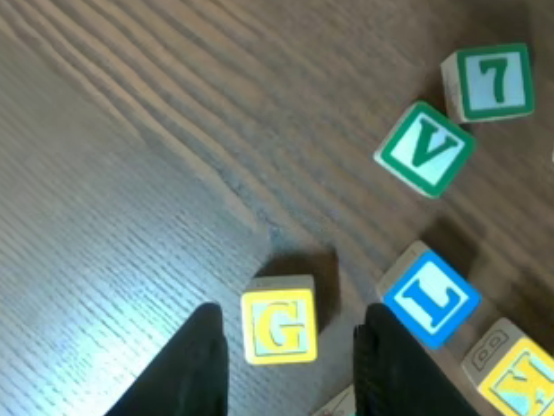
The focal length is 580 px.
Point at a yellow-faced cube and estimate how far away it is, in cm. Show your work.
Location: (278, 316)
Edges: (242, 322), (314, 317)
Span in pixels = √((314 − 242)² + (322 − 317)²) = 72 px
Actual span ≈ 3.0 cm
Distance from the camera = focal length × actual span ÷ span in pixels = 580 × 3.0 ÷ 72 = 24.2 cm
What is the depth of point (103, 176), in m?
0.282
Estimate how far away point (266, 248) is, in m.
0.275
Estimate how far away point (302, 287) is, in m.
0.247
